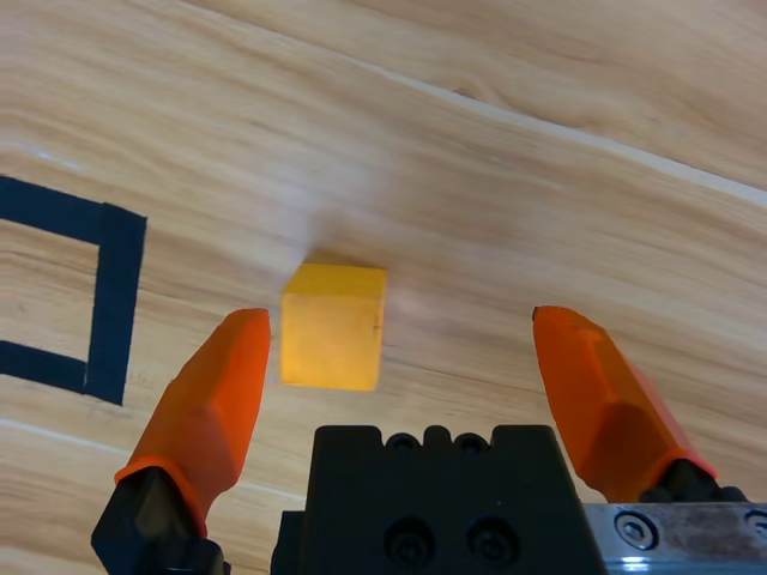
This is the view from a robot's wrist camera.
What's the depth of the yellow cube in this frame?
7.0 inches
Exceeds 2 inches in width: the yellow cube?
no
